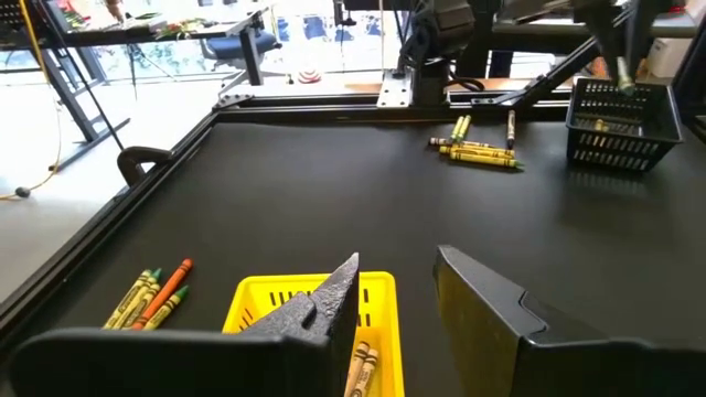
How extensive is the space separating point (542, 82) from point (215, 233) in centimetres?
49.4

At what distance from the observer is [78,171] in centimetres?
222.6

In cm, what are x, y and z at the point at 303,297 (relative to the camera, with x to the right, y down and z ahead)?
(-1.1, 2.0, 7.3)

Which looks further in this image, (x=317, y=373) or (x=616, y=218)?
(x=616, y=218)

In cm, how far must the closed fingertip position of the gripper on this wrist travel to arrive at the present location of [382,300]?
16.2

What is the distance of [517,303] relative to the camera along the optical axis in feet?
0.226

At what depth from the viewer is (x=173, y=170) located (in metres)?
0.501

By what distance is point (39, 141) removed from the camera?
2569mm

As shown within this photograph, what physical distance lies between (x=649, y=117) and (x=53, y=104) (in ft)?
13.227

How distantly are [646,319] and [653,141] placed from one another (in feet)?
0.685

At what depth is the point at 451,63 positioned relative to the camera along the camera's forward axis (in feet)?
1.792

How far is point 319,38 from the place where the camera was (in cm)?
309.1

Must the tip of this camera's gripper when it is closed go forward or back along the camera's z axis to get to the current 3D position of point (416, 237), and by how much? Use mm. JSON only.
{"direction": "forward", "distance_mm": 257}

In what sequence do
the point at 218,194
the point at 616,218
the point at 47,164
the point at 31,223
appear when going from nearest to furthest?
1. the point at 616,218
2. the point at 218,194
3. the point at 31,223
4. the point at 47,164

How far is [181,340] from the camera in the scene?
1.35 inches

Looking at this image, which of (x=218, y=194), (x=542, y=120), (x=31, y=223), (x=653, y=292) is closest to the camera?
(x=653, y=292)

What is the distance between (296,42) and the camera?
10.208 feet

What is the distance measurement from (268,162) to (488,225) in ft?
0.992

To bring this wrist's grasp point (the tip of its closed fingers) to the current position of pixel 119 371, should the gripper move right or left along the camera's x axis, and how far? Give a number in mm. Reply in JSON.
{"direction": "left", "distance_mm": 34}

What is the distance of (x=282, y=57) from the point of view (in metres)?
3.119

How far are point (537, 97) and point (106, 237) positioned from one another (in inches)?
23.62

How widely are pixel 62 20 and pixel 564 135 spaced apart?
2.233 meters

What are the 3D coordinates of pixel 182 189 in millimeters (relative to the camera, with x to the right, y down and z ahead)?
(-229, -17, 468)

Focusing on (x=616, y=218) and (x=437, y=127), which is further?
(x=437, y=127)

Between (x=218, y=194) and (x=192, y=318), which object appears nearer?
(x=192, y=318)

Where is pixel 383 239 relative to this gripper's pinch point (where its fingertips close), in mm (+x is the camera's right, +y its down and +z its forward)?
(18, 20, 258)

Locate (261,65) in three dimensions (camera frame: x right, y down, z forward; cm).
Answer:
(-65.9, -95.3, 248.4)
